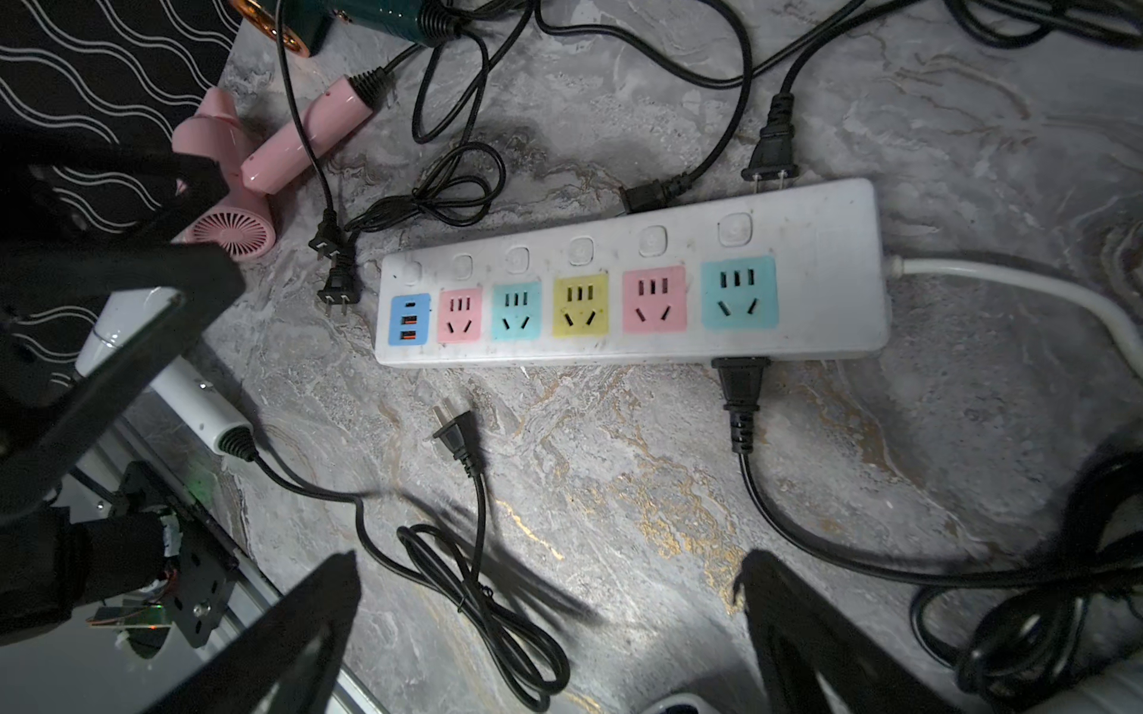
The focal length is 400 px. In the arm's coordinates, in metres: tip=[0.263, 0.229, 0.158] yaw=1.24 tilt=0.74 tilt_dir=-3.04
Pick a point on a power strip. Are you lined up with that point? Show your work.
Power strip: pixel (748, 273)
Spot straight below the gripper: (646, 493)
Gap right in the picture: about 0.059 m
Gap up in the picture: about 0.106 m
Picture right, in the arm's axes = (cos(yaw), sin(yaw)) = (cos(1.24), sin(1.24)) = (0.325, 0.946)
Picture up, in the arm's axes = (-sin(yaw), cos(yaw)) = (-0.946, 0.325)
Move = gap right * picture right + gap up * picture up = 0.059 * (0.325, 0.946) + 0.106 * (-0.946, 0.325) = (-0.081, 0.090) m
New position = tip + move = (0.263, 0.229) + (-0.081, 0.090) = (0.182, 0.319) m
Distance to move = sqrt((-0.081)^2 + 0.090^2) = 0.121 m
Lined up (within 0.02 m)? 0.121 >= 0.02, so no
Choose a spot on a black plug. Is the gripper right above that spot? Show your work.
Black plug: pixel (740, 370)
Spot straight below the gripper: (646, 493)
Gap right in the picture: about 0.052 m
Gap up in the picture: about 0.061 m
Picture right, in the arm's axes = (cos(yaw), sin(yaw)) = (cos(1.24), sin(1.24)) = (0.325, 0.946)
Picture up, in the arm's axes = (-sin(yaw), cos(yaw)) = (-0.946, 0.325)
Move = gap right * picture right + gap up * picture up = 0.052 * (0.325, 0.946) + 0.061 * (-0.946, 0.325) = (-0.041, 0.069) m
New position = tip + move = (0.263, 0.229) + (-0.041, 0.069) = (0.222, 0.298) m
Distance to move = sqrt((-0.041)^2 + 0.069^2) = 0.080 m
Lined up (within 0.02 m)? 0.080 >= 0.02, so no
